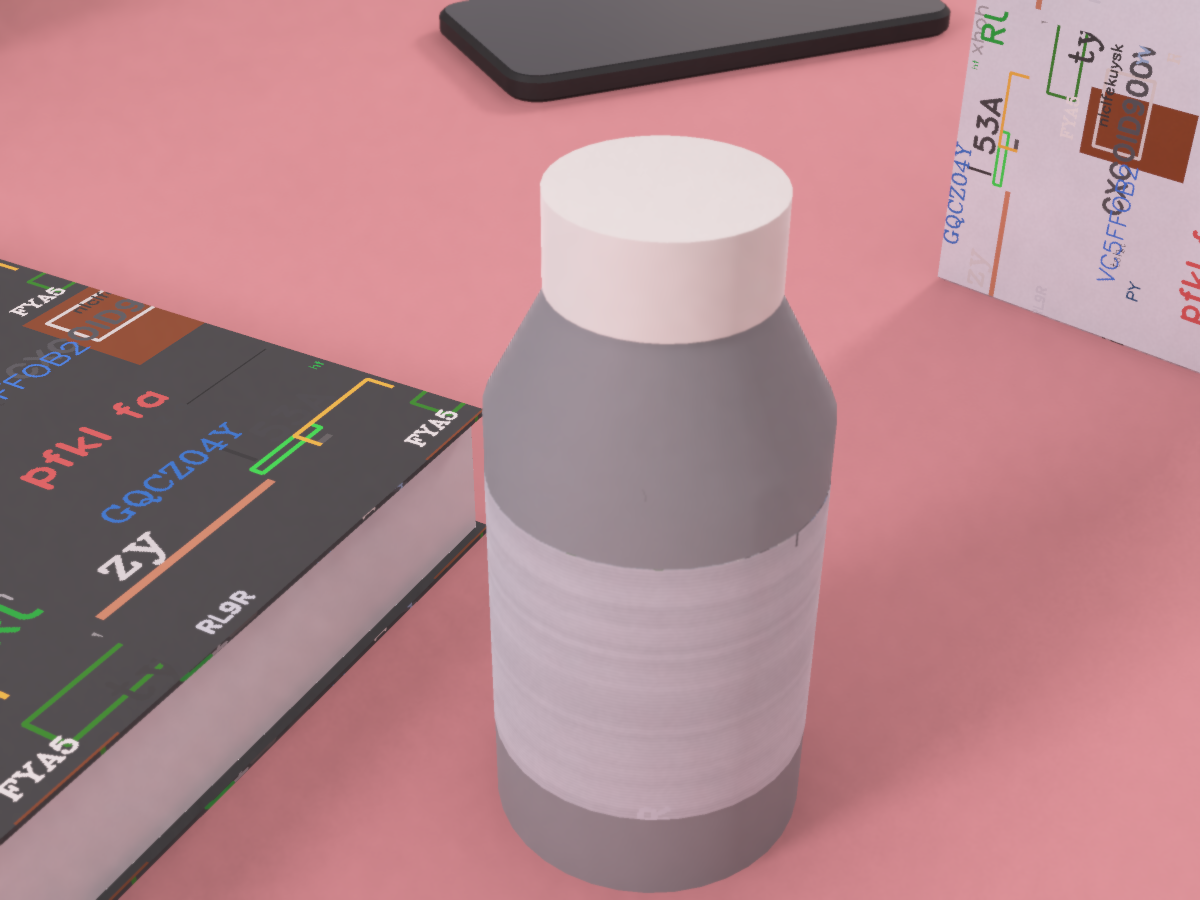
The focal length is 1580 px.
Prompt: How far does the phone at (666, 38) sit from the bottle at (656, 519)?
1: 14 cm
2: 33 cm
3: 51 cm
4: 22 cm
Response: 2

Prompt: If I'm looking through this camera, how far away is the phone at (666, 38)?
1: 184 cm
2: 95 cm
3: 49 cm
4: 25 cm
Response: 3

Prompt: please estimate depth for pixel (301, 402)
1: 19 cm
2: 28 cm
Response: 2

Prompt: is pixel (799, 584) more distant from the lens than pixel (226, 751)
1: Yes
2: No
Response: 2

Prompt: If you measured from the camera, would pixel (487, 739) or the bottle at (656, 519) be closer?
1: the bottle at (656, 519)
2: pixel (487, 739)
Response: 1

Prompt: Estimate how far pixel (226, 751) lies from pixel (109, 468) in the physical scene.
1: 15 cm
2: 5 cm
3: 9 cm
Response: 2

